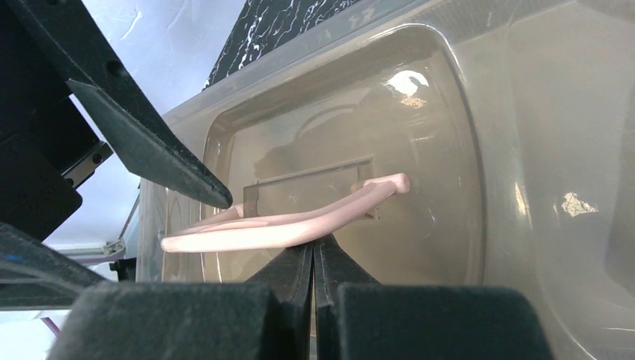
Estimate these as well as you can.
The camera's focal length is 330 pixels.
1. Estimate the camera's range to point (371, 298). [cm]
3.3 cm.
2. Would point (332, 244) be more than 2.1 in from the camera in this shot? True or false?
True.
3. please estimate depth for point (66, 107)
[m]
0.157 m.
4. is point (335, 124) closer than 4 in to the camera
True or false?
False.
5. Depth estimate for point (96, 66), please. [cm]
14.0 cm.
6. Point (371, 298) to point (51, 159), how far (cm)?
18.7 cm.
